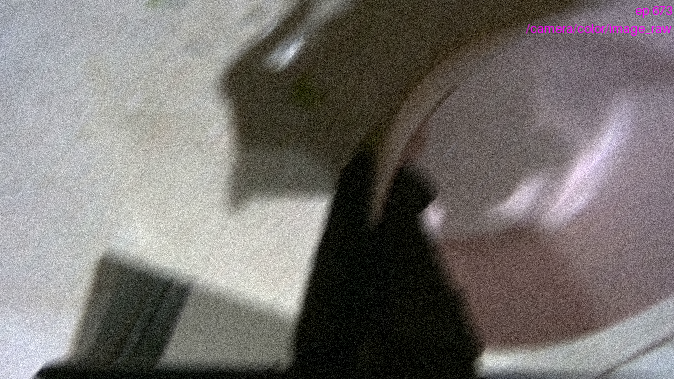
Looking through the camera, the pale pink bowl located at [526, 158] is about 156 mm away.
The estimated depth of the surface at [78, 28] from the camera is 117 mm.
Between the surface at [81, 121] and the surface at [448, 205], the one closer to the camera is the surface at [81, 121].
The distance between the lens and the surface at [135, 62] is 123 mm.
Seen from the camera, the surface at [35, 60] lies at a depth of 122 mm.
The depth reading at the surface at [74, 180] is 149 mm.
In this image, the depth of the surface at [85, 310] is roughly 199 mm.
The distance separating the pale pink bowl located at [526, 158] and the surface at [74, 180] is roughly 202 mm.
